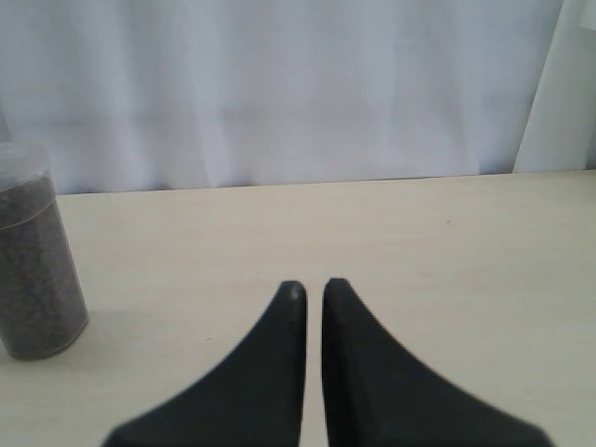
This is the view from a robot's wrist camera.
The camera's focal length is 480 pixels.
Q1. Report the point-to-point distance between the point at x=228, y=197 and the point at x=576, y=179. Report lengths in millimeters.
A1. About 515 mm.

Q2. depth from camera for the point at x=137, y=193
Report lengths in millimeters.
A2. About 735 mm.

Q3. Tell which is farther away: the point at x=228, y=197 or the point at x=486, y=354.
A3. The point at x=228, y=197.

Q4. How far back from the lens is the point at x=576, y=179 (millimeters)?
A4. About 714 mm.

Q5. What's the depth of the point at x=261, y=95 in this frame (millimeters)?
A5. About 670 mm.

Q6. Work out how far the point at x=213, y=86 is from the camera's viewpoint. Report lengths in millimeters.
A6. About 662 mm.

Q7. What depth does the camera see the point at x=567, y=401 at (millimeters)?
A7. About 367 mm.

